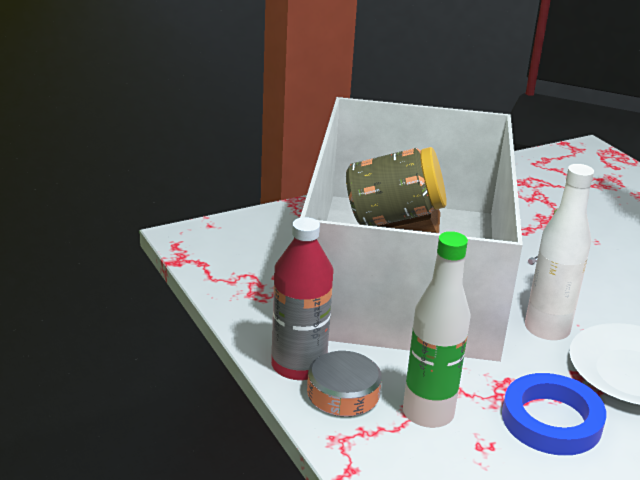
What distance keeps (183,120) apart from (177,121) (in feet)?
0.09

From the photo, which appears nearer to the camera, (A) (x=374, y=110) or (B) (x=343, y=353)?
(B) (x=343, y=353)

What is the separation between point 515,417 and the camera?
1.09 meters

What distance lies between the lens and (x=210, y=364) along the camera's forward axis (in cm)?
268.0

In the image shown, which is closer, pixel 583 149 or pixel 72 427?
pixel 583 149

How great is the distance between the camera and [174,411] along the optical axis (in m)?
2.51

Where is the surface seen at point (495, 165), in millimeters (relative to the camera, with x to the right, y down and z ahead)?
(268, -114, 1486)

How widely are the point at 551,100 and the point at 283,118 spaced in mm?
1068

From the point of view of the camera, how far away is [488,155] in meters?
1.48

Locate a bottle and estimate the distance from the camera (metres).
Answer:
[561, 260], 1.194 metres

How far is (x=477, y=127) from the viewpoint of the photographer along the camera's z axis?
4.786 feet

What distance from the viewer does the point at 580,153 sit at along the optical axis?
5.718 ft

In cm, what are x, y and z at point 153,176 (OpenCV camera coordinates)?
(-61.6, -23.5, 360.7)

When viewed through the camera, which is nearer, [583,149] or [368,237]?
[368,237]

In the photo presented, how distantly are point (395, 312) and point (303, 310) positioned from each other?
14.1 centimetres

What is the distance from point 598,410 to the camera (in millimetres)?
1103

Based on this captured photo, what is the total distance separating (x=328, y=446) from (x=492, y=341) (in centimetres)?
26.2

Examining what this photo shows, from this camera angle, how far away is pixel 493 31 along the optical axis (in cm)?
523.3
